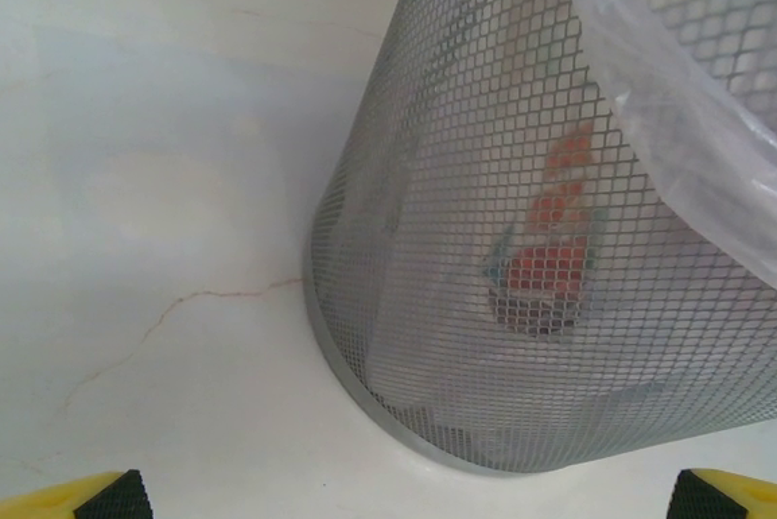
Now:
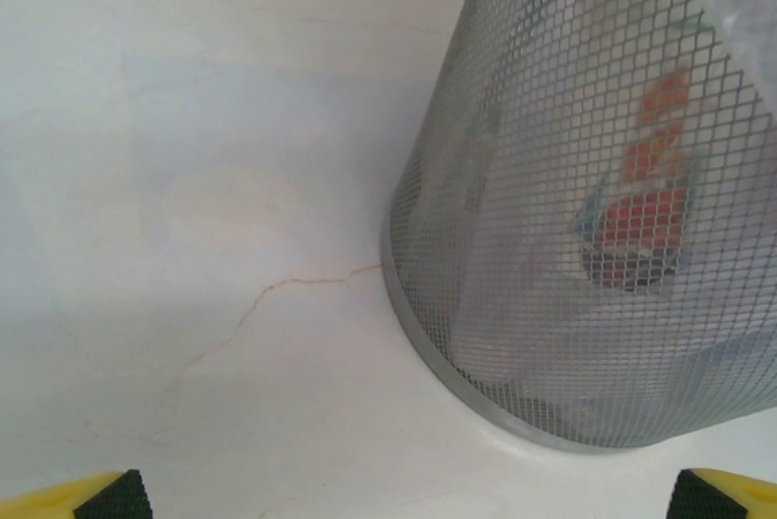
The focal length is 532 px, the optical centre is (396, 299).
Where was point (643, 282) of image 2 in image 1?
[544, 330]
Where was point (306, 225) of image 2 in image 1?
[223, 235]
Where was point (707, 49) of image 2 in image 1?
[605, 117]
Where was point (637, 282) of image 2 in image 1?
[539, 330]
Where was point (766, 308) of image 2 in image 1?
[657, 364]
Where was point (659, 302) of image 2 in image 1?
[560, 350]
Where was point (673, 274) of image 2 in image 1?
[573, 326]
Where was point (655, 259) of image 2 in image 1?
[556, 310]
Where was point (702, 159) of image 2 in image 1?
[599, 222]
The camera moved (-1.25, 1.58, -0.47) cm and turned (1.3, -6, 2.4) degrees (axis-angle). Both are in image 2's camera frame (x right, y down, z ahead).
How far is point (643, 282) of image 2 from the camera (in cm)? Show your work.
Match in image 1: (544, 330)
Lens distortion: small
Corrected for the turn = (544, 330) rotated by (-1.3, 6, -2.4) degrees = (608, 336)
Shift in y = 336 - 282 = 54 px
Pixels from centre = 336 - 299 = 37 px
Depth = (focal length * move down - pixels from centre * move ahead) / shift = (532 * 1.58 - 37 * (-0.47)) / 54 = (840.56 - (-17.39)) / 54 = 857.95 / 54 = 15.9 cm
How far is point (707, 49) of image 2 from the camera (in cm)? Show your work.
Match in image 1: (605, 117)
Lens distortion: small
Corrected for the turn = (605, 117) rotated by (-1.3, 6, -2.4) degrees = (662, 112)
Shift in y = 112 - 49 = 63 px
Pixels from centre = 112 - 299 = -187 px
Depth = (focal length * move down - pixels from centre * move ahead) / shift = (532 * 1.58 - (-187) * (-0.47)) / 63 = (840.56 - 87.89) / 63 = 752.67 / 63 = 11.9 cm
